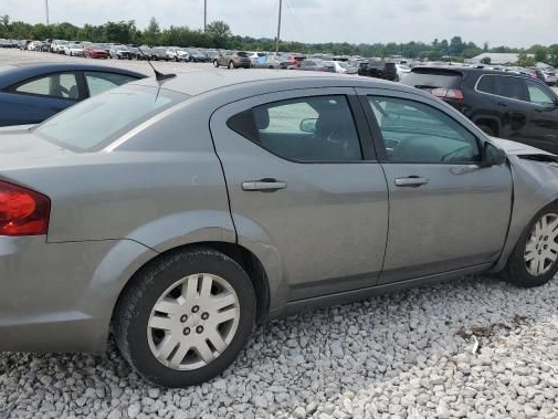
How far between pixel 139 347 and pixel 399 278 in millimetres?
1738

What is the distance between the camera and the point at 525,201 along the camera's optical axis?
4174 millimetres

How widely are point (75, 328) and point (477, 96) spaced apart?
27.8 feet

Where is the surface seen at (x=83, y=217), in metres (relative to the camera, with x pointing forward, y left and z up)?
(2.47, 0.86, -0.03)

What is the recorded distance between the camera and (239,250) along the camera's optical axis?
3.02m

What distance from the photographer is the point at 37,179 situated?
242cm

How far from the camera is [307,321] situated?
3760 millimetres

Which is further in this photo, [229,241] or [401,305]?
[401,305]

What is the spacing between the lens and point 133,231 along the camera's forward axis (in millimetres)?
2587

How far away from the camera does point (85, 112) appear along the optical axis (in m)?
3.40

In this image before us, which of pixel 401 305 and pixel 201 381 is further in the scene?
pixel 401 305

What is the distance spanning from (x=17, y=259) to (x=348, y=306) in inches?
91.5

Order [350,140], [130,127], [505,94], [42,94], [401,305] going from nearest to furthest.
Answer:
[130,127], [350,140], [401,305], [42,94], [505,94]

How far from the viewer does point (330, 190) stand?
125 inches

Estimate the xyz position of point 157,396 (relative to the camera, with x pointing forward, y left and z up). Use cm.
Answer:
(284, 61, -95)

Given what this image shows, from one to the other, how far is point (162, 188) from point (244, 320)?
847 millimetres

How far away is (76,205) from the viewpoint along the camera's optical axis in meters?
2.45

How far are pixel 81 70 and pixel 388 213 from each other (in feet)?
14.7

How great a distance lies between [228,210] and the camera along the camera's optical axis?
9.29ft

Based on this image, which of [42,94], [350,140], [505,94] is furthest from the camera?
[505,94]

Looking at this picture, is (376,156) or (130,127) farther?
(376,156)

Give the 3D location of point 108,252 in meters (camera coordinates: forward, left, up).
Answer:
(2.54, 0.77, -0.19)

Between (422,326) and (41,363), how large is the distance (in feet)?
7.72
